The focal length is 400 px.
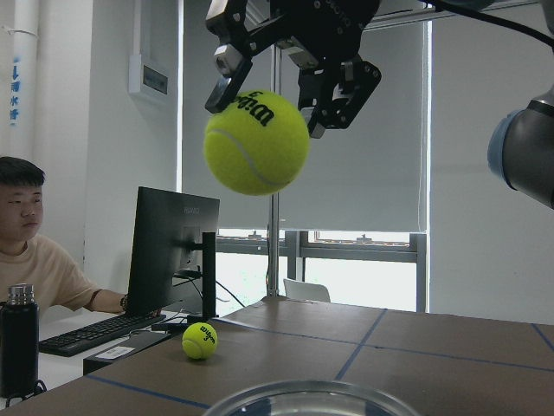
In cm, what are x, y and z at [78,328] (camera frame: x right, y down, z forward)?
(-65.6, 39.1, 132.5)

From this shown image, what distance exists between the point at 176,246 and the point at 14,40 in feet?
6.041

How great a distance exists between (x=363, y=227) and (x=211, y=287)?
4.978 feet

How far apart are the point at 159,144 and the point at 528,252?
7.601 ft

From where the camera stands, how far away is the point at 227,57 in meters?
0.247

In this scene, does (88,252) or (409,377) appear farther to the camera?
(88,252)

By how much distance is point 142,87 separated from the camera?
8.169ft

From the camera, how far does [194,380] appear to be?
0.685 meters

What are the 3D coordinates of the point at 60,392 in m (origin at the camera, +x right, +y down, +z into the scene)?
(-0.338, 0.284, 0.623)

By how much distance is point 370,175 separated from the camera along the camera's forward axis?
8.161 ft

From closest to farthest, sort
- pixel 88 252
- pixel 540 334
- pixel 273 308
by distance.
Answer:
pixel 540 334 → pixel 273 308 → pixel 88 252

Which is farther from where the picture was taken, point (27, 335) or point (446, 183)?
point (446, 183)

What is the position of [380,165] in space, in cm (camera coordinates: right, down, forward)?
(63.4, -27.3, 246.6)

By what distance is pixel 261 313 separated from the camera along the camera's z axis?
115.5 cm

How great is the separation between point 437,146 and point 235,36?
227.6 cm

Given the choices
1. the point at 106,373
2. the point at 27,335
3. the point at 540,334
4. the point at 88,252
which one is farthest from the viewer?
the point at 88,252

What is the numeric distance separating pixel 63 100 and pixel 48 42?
351mm

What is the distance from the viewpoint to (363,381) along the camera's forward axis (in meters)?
0.690

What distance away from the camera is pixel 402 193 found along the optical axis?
2.418 metres

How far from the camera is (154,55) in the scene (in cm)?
268.1

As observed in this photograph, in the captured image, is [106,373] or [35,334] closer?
[106,373]

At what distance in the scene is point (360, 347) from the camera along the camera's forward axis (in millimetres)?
870

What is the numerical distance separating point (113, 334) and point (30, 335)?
0.402m
